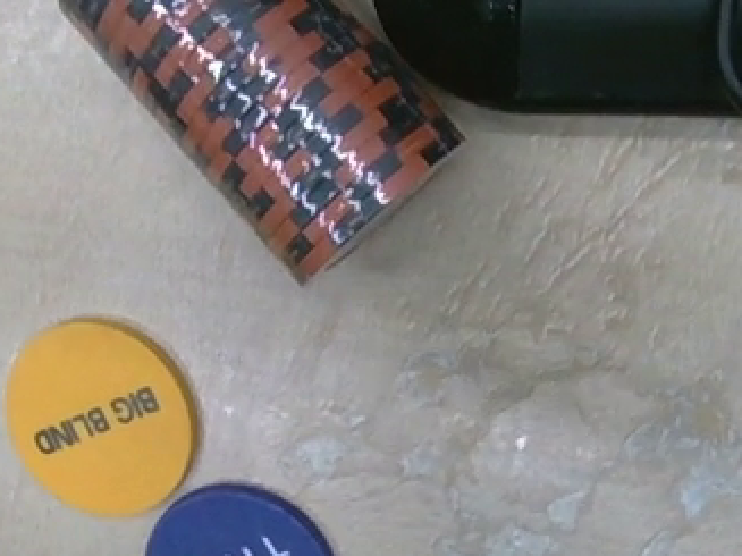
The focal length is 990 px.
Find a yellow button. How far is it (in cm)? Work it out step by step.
Position in the image: (100, 414)
Edge pixels: (100, 321), (100, 514)
Span in the image = 514 − 321 = 193 px
True span ≈ 4.7 cm
Depth = focal length × true span ÷ span in the image = 990 × 4.7 ÷ 193 = 24.1 cm
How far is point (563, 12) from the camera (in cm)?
15.9
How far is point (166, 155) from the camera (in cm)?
20.8
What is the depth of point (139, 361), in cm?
22.2
